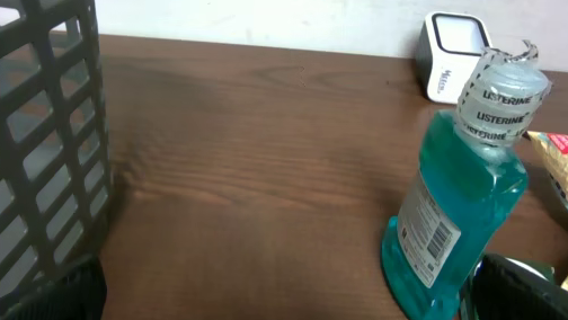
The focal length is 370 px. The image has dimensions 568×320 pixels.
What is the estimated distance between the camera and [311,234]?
0.303m

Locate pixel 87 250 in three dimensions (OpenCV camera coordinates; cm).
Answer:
(-13.7, 6.3, 26.0)

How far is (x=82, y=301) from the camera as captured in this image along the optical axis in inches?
3.51

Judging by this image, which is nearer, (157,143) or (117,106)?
(157,143)

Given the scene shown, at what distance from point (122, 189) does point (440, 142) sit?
264 millimetres

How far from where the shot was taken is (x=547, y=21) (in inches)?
21.67

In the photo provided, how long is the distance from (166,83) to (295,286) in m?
0.320

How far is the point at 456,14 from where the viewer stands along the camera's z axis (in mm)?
502

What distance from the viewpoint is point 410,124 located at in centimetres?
44.0

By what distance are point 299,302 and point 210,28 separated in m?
0.452

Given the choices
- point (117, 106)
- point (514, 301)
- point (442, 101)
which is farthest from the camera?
point (442, 101)

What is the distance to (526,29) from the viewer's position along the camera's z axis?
56.0 cm

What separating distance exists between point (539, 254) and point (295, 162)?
227 millimetres

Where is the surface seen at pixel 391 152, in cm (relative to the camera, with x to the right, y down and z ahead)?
(11.7, -0.8, 39.4)

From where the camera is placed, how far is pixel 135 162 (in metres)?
0.354

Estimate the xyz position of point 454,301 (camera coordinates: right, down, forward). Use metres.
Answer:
(0.109, 0.090, 0.232)

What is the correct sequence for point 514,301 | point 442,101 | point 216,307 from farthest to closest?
point 442,101 > point 216,307 > point 514,301

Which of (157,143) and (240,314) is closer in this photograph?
(240,314)

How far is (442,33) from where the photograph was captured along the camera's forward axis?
1.572 feet

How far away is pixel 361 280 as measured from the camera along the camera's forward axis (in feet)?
0.900

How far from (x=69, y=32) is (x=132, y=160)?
0.183 meters

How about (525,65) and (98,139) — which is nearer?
(525,65)

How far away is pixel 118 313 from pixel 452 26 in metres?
0.505
